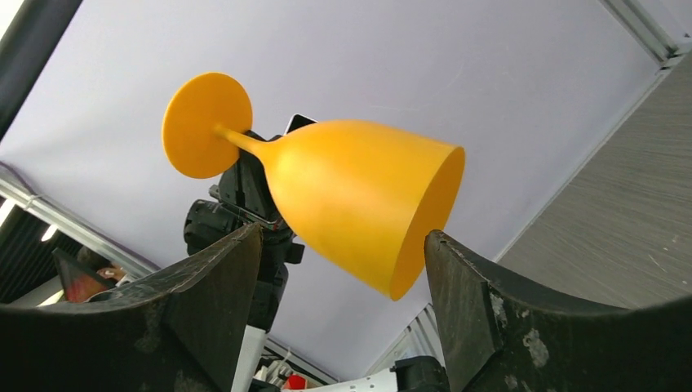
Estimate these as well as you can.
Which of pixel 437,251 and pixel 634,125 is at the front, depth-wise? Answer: Pixel 437,251.
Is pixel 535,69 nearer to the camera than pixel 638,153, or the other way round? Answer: Pixel 638,153 is closer.
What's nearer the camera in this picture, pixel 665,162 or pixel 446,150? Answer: Pixel 446,150, it seems.
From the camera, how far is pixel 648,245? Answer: That's 48.7 cm.
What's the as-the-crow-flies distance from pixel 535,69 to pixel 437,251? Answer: roughly 74.3 cm
